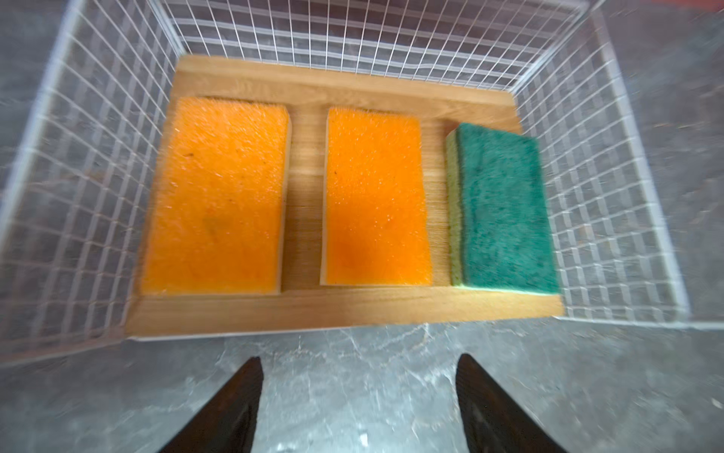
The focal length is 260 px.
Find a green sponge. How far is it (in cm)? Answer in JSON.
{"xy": [505, 211], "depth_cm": 18.3}
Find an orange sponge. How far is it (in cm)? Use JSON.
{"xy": [219, 200], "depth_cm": 15.2}
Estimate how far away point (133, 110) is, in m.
0.154
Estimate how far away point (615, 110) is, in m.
0.163
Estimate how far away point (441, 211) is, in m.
0.199
